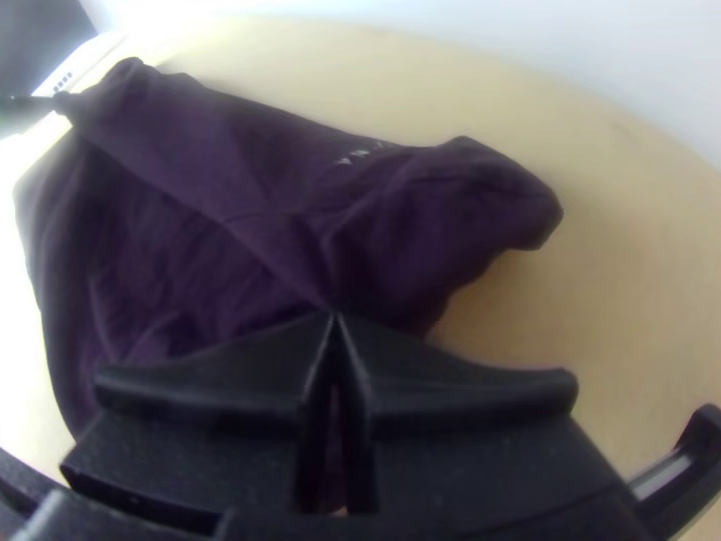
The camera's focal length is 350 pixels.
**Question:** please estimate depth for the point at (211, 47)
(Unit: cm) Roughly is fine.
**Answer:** 38 centimetres

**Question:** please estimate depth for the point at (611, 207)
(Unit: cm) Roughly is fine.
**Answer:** 22 centimetres

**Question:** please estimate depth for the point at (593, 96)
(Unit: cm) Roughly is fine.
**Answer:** 27 centimetres

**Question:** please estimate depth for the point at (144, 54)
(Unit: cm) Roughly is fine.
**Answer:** 42 centimetres

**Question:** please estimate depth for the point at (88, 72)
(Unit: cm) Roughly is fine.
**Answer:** 45 centimetres

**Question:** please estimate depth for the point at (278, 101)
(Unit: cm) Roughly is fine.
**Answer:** 31 centimetres

